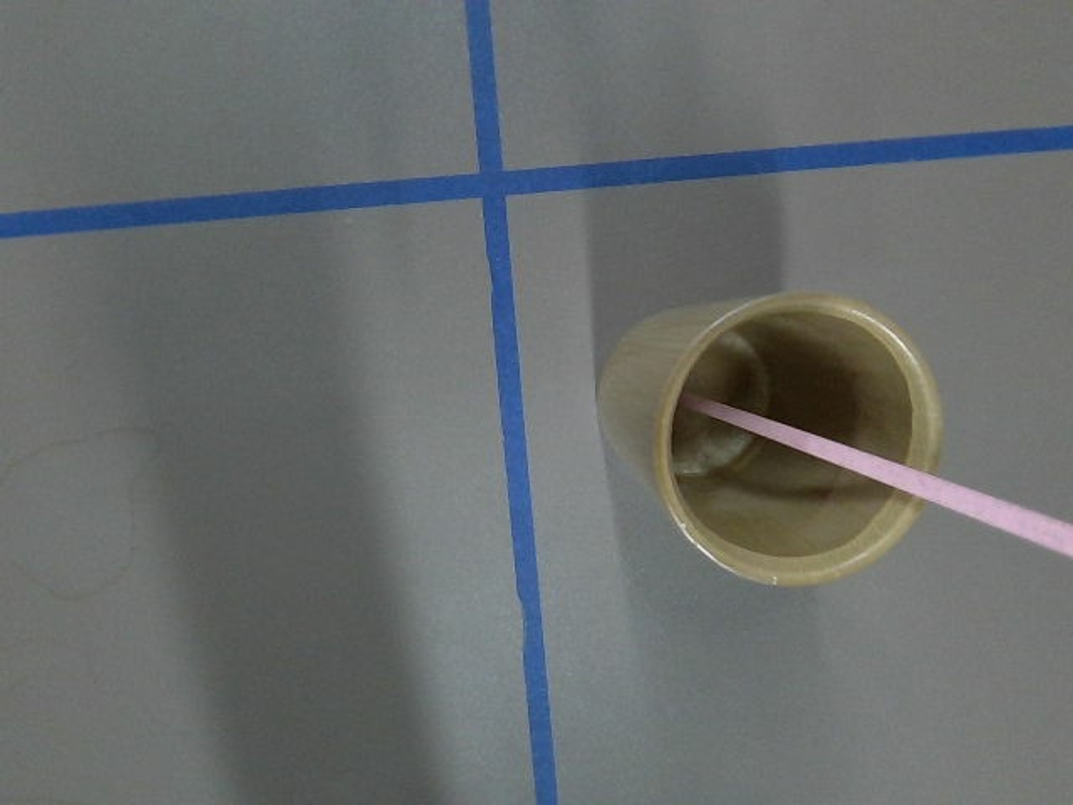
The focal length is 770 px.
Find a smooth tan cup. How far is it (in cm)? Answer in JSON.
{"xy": [817, 361], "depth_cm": 27.2}
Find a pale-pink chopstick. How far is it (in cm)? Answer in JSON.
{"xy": [1018, 520], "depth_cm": 18.7}
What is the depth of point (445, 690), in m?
0.349
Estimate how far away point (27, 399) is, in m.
0.327
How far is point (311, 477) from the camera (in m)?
0.335
